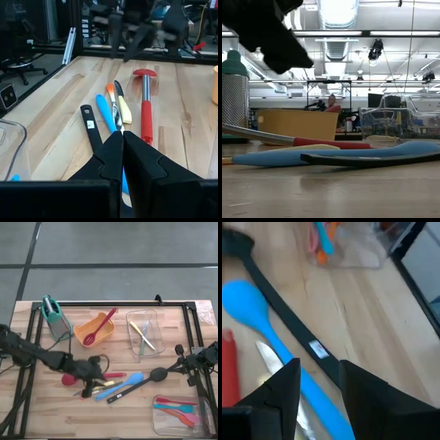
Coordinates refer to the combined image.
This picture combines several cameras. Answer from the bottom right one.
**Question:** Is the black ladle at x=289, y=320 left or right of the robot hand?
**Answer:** That's left.

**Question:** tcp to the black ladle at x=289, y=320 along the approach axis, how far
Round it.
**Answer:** Close to 16cm.

